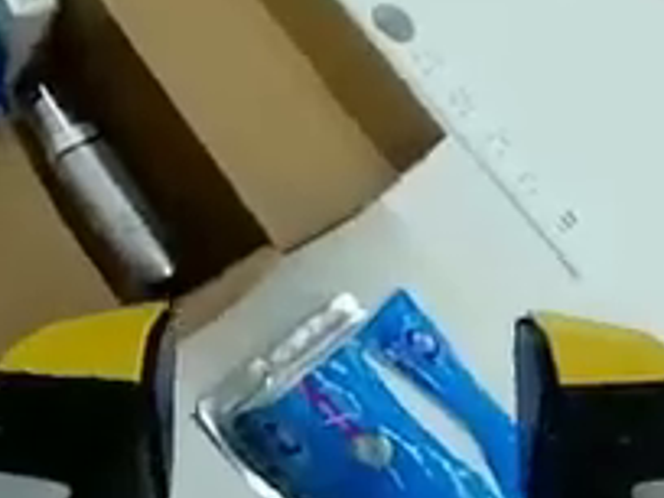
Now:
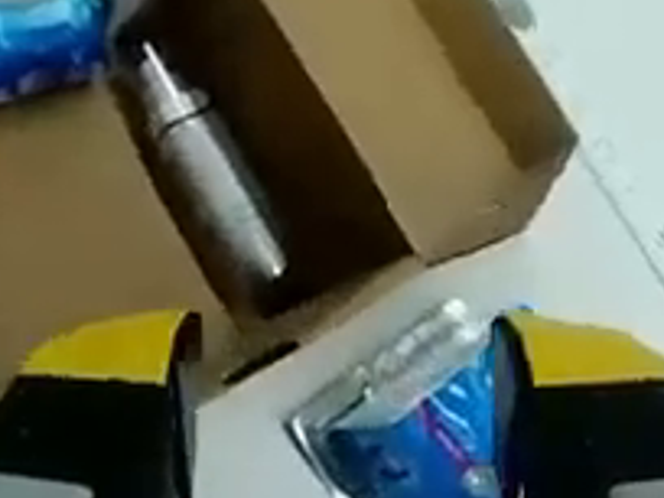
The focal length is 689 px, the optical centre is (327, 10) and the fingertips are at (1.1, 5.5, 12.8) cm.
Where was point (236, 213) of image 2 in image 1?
[124, 223]
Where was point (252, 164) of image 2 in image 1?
[137, 181]
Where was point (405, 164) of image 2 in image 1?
[278, 170]
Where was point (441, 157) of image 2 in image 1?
[319, 163]
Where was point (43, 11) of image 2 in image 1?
out of view
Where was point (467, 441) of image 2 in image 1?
[351, 410]
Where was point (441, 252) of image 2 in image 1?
[293, 240]
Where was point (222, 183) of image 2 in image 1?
[110, 198]
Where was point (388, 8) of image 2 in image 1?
[261, 35]
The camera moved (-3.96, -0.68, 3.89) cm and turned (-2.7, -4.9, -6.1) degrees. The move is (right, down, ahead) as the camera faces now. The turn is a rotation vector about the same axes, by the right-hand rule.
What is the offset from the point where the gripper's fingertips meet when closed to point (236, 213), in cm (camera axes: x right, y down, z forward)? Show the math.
Match in image 1: (124, 223)
Lens distortion: too large to triangulate
Depth ≈ 27.3 cm
Right of the camera ≈ -3.7 cm
Down from the camera ≈ 8.3 cm
Offset = (right, down, depth) - fingertips = (-3.7, 8.3, 27.3) - (1.1, 5.5, 12.8) = (-4.8, 2.8, 14.5) cm
Between the fingers? no
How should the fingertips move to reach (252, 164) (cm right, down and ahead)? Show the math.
Match in image 1: (137, 181)
Lens distortion: too large to triangulate
Depth ≈ 28.8 cm
Right of the camera ≈ -3.2 cm
Down from the camera ≈ 6.6 cm
Offset = (right, down, depth) - fingertips = (-3.2, 6.6, 28.8) - (1.1, 5.5, 12.8) = (-4.3, 1.1, 16.0) cm
Between the fingers? no
